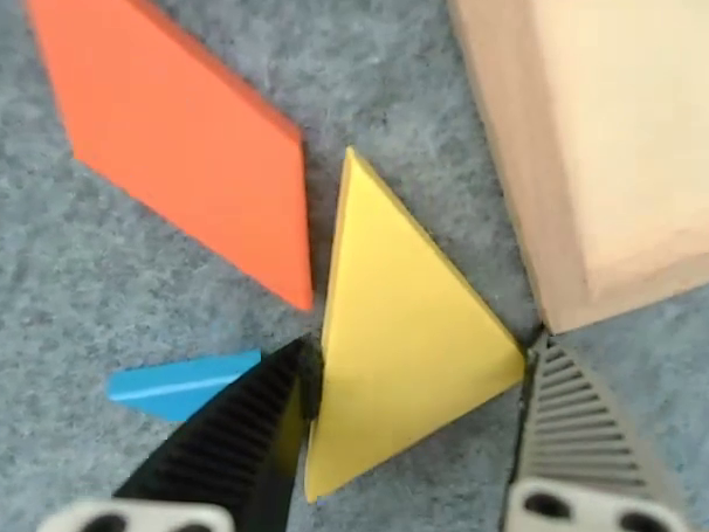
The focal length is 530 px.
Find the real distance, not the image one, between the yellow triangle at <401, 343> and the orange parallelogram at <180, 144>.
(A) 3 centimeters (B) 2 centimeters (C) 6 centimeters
C
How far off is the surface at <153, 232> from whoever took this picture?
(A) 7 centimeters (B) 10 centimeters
B
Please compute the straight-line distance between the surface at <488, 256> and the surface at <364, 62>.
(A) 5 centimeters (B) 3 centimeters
A
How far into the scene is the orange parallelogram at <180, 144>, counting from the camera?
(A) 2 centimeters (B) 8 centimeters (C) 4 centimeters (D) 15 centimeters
B
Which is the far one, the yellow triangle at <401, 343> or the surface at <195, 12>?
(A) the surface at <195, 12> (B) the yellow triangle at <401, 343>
B
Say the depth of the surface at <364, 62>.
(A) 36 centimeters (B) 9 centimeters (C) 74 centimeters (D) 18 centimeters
B
